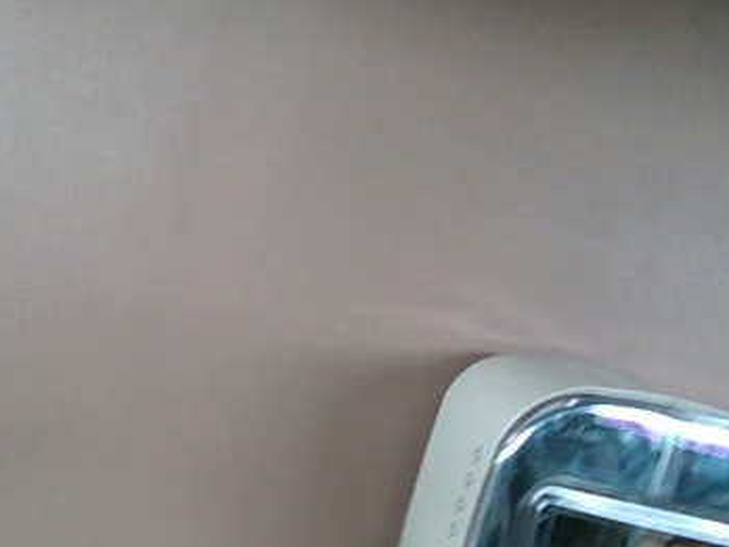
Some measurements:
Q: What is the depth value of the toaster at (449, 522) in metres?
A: Roughly 0.411 metres from the viewpoint.
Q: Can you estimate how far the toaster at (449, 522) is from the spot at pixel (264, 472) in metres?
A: About 0.166 metres apart.
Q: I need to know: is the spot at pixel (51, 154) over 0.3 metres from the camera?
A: yes
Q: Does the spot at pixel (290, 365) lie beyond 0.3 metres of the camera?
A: yes
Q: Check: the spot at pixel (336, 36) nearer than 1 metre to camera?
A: yes
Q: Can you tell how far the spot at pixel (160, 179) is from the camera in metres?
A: About 0.528 metres from the camera.
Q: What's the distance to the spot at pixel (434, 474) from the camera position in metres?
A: It's about 0.475 metres away.
